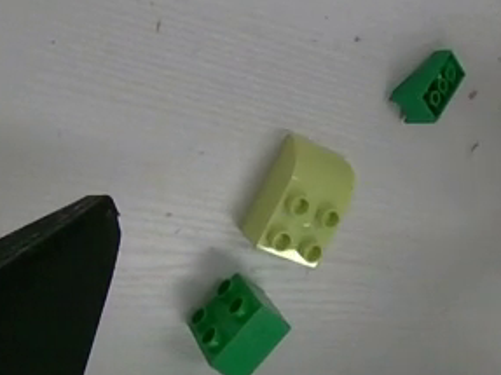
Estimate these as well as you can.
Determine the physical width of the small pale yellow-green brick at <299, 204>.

~36mm

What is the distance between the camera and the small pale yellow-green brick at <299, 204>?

~280mm

